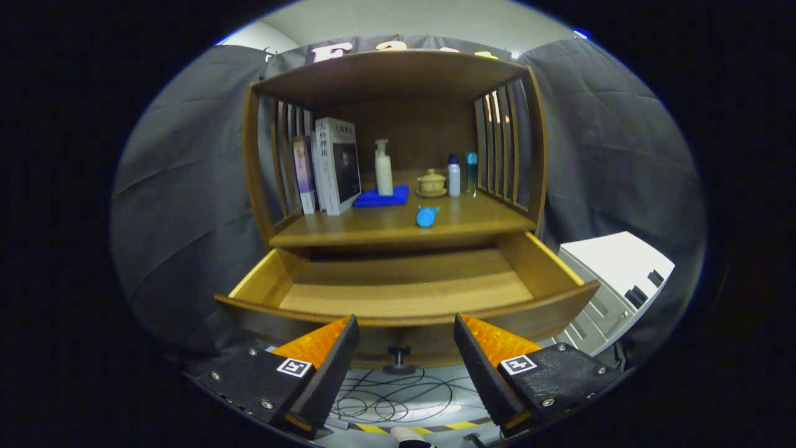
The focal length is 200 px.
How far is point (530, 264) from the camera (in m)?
0.313
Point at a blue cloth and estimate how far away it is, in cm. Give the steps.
Pixel: (369, 200)
Endpoints: (357, 198), (408, 194)
Size in pixels = sqrt((408 - 357)**2 + (198 - 194)**2) = 51 px
Real size ~ 13.2 cm
Depth = focal length * real size / size in pixels = 200 * 13.2 / 51 = 51.8 cm
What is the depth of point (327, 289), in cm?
36.7
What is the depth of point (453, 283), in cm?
36.4
